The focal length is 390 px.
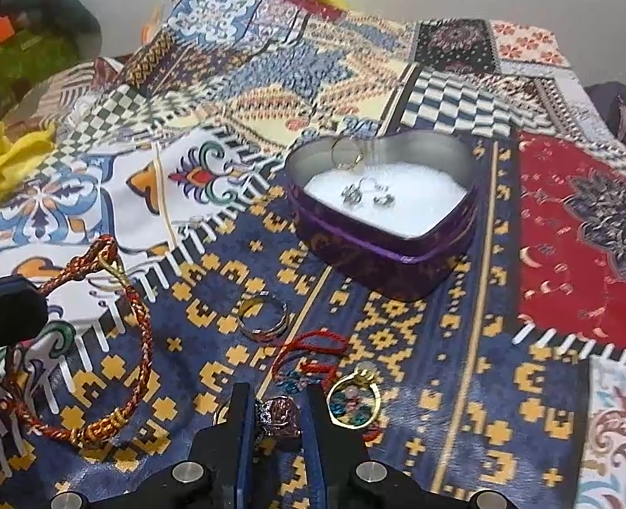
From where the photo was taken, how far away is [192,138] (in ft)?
0.77

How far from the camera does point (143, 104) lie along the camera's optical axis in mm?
456

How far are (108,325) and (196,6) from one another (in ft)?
2.00

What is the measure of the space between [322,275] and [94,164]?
6.17 inches

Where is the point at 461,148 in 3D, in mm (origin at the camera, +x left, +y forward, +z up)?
(-81, 198, 58)

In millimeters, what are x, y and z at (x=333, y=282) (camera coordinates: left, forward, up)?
(-9, 178, -13)

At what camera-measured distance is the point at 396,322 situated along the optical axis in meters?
0.16

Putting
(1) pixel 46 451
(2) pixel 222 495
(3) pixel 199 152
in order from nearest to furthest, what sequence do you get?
(2) pixel 222 495 < (1) pixel 46 451 < (3) pixel 199 152

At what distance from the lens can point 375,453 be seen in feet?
0.39

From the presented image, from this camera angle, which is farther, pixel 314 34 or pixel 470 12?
pixel 470 12

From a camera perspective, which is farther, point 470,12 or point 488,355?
point 470,12

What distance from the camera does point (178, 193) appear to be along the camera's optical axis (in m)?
0.22

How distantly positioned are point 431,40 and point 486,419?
67.9 centimetres

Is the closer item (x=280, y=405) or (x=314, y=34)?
(x=280, y=405)

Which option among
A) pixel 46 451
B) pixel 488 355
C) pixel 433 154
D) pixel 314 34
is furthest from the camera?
pixel 314 34

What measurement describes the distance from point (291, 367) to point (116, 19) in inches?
69.48

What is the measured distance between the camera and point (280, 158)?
25.3 cm

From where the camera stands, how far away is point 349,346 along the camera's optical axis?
0.15 meters

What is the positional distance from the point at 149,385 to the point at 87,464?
0.127 ft

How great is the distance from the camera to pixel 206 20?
53.0 cm

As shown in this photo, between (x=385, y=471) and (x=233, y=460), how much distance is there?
3.4cm

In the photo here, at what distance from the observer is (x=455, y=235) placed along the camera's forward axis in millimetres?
160

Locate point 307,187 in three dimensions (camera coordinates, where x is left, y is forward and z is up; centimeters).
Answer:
(0.2, 19.8, 3.4)
